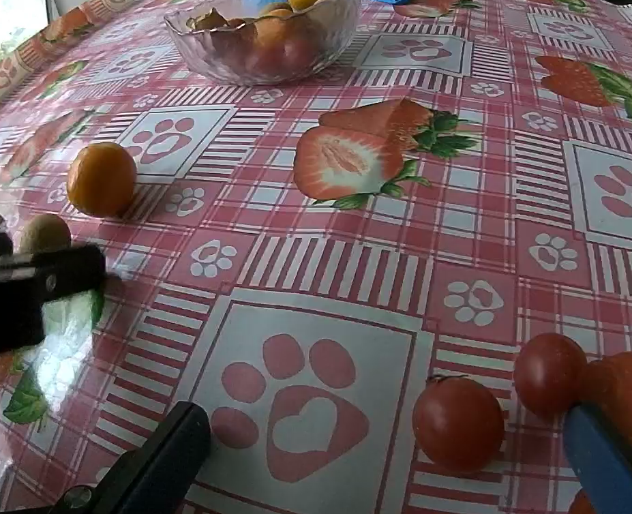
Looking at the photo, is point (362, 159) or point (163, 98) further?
point (163, 98)

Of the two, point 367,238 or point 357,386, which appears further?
point 367,238

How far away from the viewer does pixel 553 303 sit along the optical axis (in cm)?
12.3

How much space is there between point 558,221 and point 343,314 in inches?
3.68

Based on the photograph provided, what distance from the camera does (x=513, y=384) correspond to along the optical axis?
10.8cm

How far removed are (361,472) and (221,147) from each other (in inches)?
6.47

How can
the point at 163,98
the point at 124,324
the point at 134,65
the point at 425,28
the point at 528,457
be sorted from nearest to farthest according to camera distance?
the point at 528,457
the point at 124,324
the point at 163,98
the point at 425,28
the point at 134,65

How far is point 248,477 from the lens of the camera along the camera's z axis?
102mm

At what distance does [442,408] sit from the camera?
0.091 metres

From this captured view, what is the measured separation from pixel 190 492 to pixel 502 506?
8.5cm

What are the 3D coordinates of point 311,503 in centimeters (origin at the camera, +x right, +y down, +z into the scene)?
(-0.3, 6.3, 9.5)

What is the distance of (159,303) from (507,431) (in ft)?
0.404

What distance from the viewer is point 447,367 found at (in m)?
0.115

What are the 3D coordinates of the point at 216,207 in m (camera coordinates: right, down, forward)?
(-0.043, -0.021, 0.175)

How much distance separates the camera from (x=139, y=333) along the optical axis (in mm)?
139

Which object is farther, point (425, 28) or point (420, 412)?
point (425, 28)

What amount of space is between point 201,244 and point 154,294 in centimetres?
2.7

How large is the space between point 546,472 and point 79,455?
0.471 ft

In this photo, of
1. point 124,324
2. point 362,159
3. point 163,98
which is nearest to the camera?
point 124,324

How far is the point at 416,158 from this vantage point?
0.582 ft

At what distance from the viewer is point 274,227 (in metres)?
0.162

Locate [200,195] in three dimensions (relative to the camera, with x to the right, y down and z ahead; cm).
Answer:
(-5.2, -2.8, 18.2)

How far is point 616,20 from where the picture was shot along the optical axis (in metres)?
0.315
